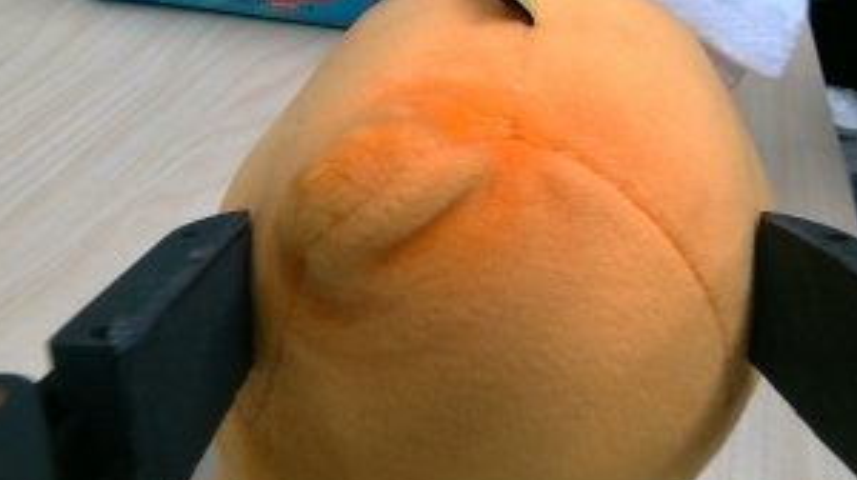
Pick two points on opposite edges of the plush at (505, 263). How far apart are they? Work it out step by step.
Physical span ≈ 6.9 cm
Edges: (255, 245), (750, 281)
Span in the image = √((750 - 255)² + (281 - 245)²) = 496 px
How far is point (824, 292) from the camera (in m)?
0.078
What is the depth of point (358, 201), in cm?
7.1
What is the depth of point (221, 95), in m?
0.257
